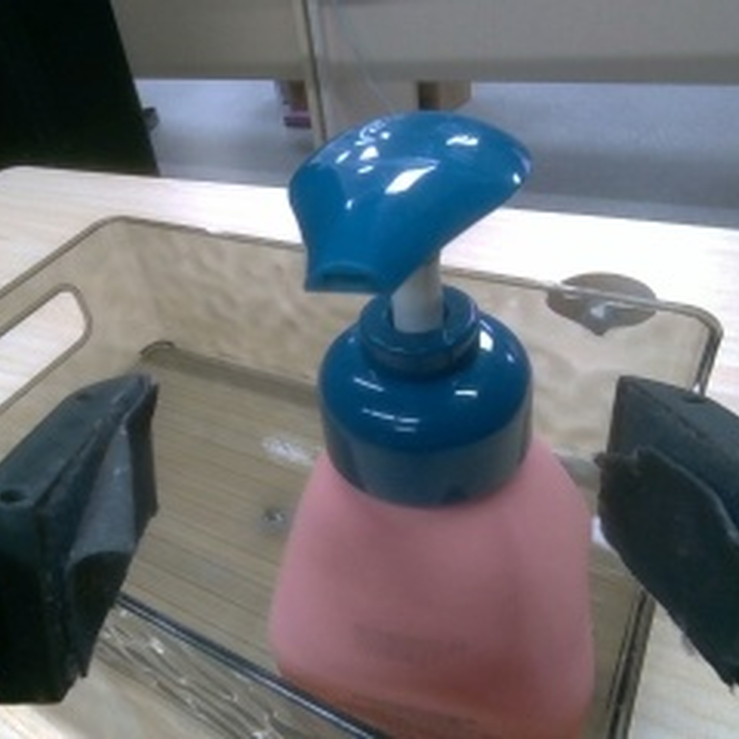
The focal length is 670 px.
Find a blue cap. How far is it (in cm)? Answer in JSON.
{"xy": [423, 389], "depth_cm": 10.8}
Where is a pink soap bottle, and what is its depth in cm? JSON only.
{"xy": [432, 595], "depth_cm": 11.8}
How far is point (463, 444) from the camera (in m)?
0.108
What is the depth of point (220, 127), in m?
2.393
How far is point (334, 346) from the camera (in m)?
0.121
